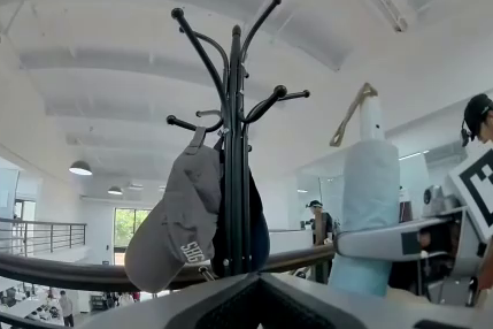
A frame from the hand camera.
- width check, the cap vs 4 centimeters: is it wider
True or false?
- true
